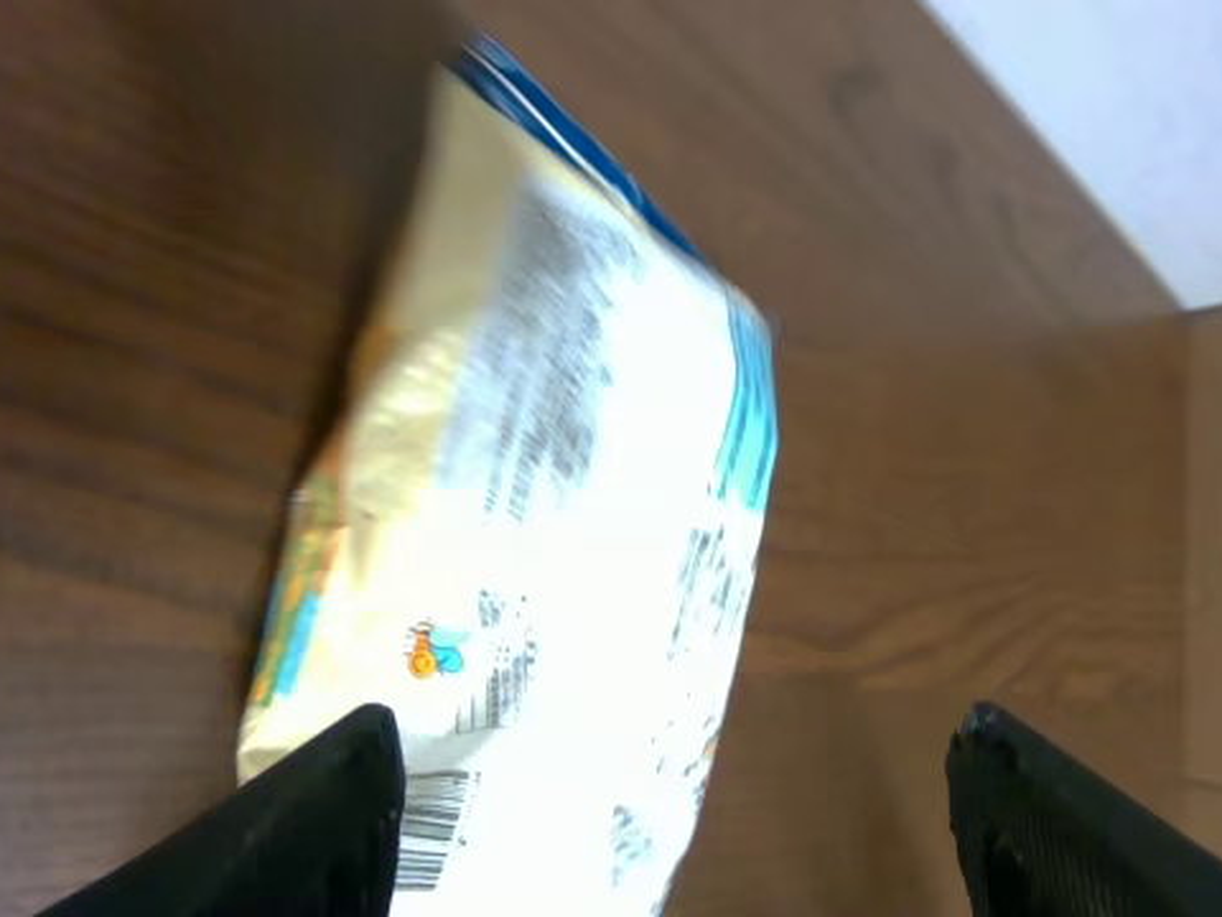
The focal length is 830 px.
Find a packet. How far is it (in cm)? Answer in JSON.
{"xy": [563, 510], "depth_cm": 20.2}
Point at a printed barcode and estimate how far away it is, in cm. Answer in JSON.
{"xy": [436, 813], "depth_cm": 17.1}
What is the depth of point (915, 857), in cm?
38.2
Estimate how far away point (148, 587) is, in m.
0.17
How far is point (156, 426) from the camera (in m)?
0.18
